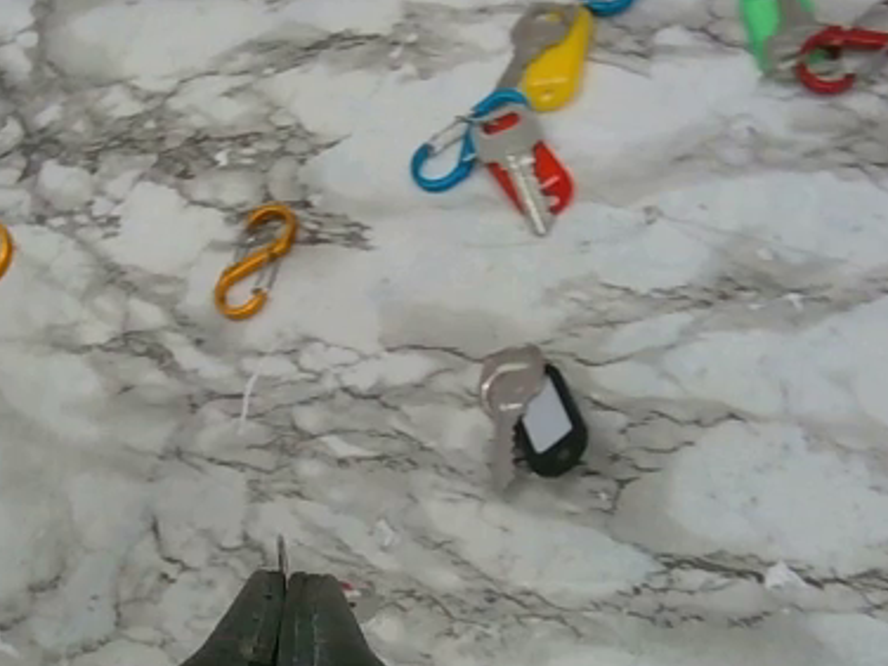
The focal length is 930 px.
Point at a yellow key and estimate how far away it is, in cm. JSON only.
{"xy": [551, 81], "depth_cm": 35.3}
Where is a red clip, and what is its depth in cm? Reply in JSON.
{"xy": [834, 38], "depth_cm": 31.4}
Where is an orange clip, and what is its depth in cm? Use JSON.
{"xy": [268, 256], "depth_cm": 37.1}
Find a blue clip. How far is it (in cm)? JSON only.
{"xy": [593, 3], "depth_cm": 35.7}
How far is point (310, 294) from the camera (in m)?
0.36
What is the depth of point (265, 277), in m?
0.37
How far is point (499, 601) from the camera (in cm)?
29.5
